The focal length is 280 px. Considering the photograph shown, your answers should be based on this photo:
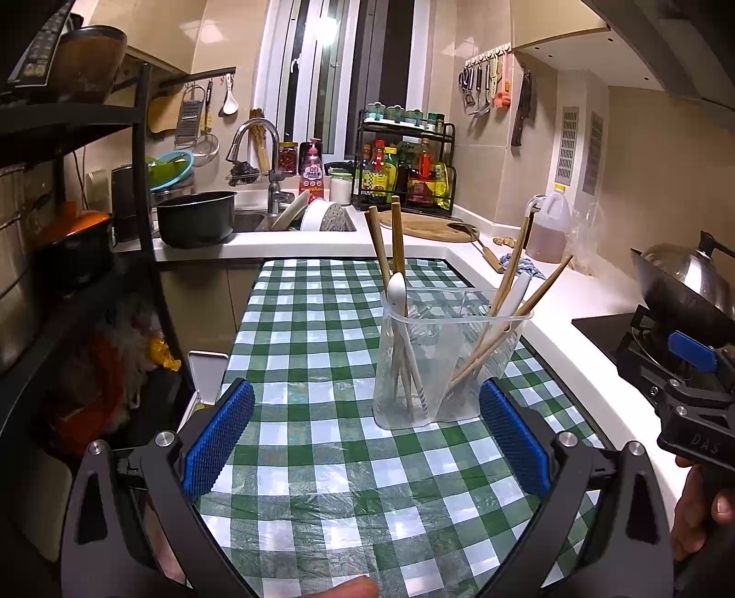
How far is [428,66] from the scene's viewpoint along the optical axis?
95.7 centimetres

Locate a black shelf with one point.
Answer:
(69, 138)

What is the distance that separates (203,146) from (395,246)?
1.190m

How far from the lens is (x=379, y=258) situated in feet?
0.764

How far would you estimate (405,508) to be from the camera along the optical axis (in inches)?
8.21

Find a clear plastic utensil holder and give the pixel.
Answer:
[447, 364]

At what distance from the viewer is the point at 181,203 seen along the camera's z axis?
625 mm

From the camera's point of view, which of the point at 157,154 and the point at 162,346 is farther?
the point at 157,154

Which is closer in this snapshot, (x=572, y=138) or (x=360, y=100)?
(x=572, y=138)

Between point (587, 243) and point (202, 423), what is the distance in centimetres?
96.0

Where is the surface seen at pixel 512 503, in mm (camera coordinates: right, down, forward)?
(147, 208, 203)

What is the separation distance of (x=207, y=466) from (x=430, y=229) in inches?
32.30

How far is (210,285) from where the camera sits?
0.678 metres

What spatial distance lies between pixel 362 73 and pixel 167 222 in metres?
1.073

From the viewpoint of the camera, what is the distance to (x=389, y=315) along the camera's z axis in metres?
0.231

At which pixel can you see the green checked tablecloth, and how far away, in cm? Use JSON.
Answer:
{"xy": [321, 368], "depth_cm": 37.4}

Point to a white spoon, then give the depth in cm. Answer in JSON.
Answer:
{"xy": [395, 288], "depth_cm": 22.4}

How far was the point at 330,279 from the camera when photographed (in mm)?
617

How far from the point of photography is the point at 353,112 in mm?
1083

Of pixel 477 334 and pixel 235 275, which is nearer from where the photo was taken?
pixel 477 334

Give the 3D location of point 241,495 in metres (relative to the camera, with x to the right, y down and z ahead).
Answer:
(-0.119, 0.184, 0.199)
